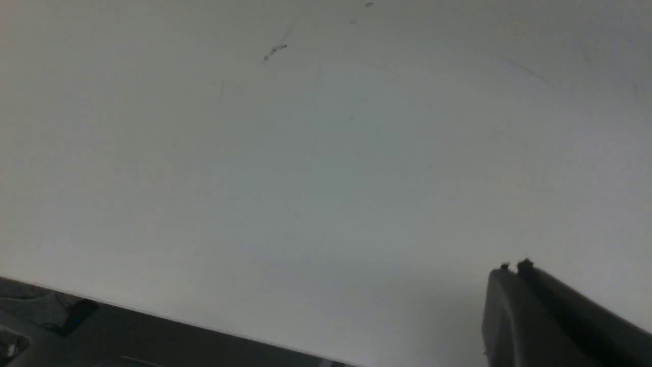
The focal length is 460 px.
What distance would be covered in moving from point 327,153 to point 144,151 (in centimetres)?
12.3

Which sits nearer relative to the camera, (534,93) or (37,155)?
(534,93)

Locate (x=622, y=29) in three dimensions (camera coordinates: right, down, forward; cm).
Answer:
(15.8, -9.0, 25.5)

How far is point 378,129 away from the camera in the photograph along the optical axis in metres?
0.28

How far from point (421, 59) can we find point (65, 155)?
0.24m

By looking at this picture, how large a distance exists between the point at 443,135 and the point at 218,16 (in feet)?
0.53

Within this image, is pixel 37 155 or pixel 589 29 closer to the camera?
pixel 589 29

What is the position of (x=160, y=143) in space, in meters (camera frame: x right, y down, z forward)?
(-0.115, -0.031, 0.304)

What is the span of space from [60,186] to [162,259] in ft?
0.29

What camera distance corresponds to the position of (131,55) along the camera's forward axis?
30.8 cm

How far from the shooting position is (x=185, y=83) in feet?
0.99

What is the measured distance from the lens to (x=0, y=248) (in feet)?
1.07

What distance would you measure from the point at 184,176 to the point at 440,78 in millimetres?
172

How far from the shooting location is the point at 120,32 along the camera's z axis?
0.31m

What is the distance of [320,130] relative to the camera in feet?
0.94

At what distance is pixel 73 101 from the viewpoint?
12.41 inches

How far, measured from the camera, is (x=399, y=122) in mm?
277

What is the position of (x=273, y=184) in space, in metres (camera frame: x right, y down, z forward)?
(-0.039, -0.005, 0.291)

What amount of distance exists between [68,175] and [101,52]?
86mm

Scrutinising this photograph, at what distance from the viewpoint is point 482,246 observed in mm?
269
